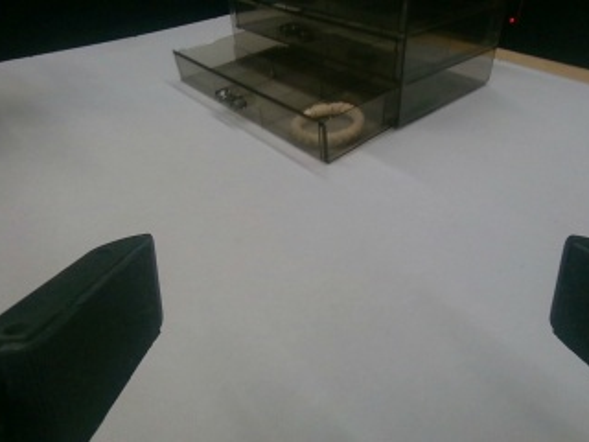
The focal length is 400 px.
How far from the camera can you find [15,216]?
25.3cm

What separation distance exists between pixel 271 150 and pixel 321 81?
0.108m

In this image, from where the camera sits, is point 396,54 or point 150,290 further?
point 396,54

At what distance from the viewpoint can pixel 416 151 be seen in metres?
0.287

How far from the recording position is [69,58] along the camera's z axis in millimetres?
499

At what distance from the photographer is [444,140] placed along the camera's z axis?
29.7cm

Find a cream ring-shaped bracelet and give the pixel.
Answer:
[326, 124]

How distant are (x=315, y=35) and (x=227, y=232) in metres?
0.202

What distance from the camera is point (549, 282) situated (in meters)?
0.189

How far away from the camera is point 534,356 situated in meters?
0.160

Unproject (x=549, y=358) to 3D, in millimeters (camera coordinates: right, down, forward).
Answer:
(105, 56, 159)

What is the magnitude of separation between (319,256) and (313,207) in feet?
0.140

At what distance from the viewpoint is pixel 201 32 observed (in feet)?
1.871

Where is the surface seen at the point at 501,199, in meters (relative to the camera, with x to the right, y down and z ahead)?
(0.127, -0.013, 0.239)

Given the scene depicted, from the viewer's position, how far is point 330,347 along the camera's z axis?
0.554ft

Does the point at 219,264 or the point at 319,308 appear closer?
the point at 319,308

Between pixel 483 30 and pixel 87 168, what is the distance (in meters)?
0.328

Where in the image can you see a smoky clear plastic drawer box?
(400, 37)

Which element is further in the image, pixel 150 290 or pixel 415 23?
pixel 415 23
